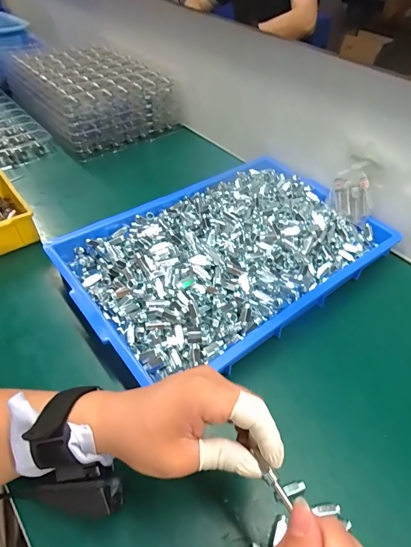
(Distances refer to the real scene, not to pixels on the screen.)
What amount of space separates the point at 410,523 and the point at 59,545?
0.304 metres

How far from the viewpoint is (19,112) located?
0.808m

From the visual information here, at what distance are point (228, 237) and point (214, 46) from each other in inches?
18.51

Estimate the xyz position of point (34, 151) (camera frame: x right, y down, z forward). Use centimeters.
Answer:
(-34.5, -24.6, 72.6)

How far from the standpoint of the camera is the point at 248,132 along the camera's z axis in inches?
30.30

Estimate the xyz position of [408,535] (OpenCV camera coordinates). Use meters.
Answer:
(0.177, 0.228, 0.281)

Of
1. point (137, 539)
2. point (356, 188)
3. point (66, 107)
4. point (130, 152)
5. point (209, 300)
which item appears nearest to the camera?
point (137, 539)

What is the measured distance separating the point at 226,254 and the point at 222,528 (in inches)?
11.13

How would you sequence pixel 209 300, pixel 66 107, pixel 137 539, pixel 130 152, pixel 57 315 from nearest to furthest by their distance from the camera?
pixel 137 539
pixel 209 300
pixel 57 315
pixel 66 107
pixel 130 152

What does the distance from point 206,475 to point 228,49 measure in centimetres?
73.1

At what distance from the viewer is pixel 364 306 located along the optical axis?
0.451m

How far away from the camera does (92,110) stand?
69.2 cm

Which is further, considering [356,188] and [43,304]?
[356,188]

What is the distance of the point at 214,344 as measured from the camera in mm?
376

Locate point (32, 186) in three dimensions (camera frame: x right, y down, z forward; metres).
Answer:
(-0.324, -0.162, 0.671)

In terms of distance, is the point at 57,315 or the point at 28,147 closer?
the point at 57,315

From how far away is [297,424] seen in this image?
1.128 ft

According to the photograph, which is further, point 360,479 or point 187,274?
point 187,274

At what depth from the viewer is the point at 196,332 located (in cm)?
38.0

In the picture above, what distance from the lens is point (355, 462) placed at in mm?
320

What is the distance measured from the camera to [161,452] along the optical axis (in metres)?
0.236

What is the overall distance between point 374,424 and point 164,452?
234 millimetres

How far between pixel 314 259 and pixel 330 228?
0.068m
